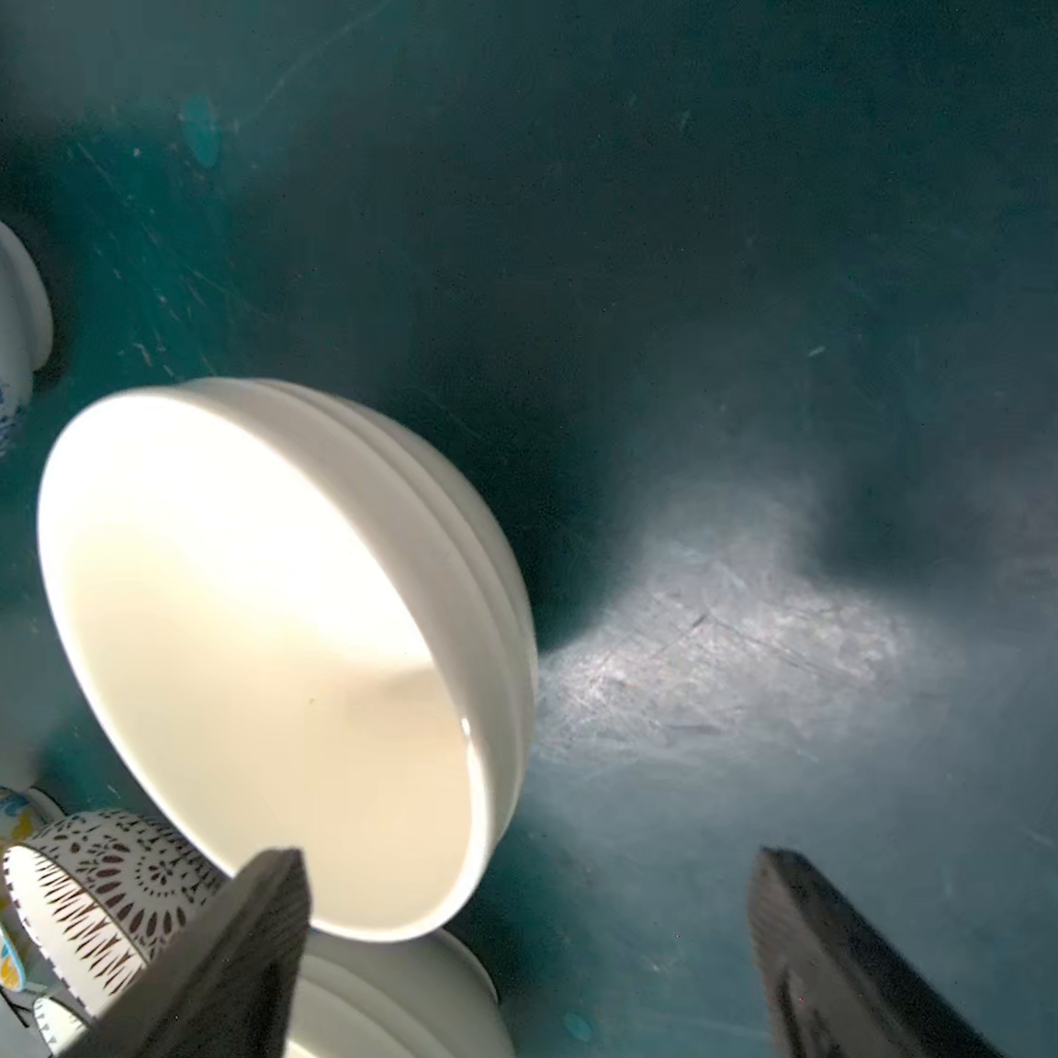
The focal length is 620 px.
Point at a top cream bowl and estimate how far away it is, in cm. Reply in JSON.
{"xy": [302, 659], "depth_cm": 17.5}
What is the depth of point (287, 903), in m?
0.090
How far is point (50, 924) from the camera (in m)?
0.284
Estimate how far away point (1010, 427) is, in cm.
10.7
